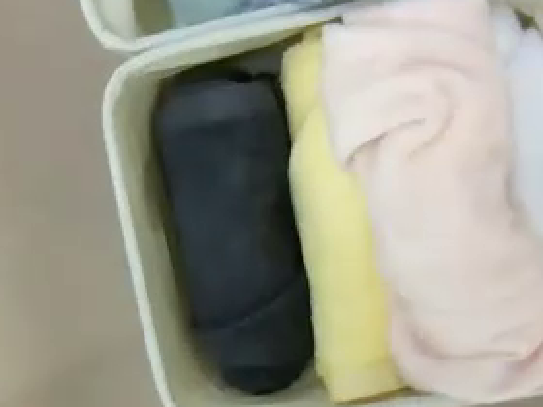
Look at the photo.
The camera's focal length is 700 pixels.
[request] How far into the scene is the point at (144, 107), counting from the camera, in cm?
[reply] 43.3 cm.
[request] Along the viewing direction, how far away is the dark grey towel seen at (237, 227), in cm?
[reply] 43.1 cm.
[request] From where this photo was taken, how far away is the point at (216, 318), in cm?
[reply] 43.5 cm.
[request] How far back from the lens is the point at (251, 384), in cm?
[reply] 44.2 cm.
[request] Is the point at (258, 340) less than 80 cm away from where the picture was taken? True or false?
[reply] True.
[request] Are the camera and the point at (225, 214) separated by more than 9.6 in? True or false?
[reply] True.
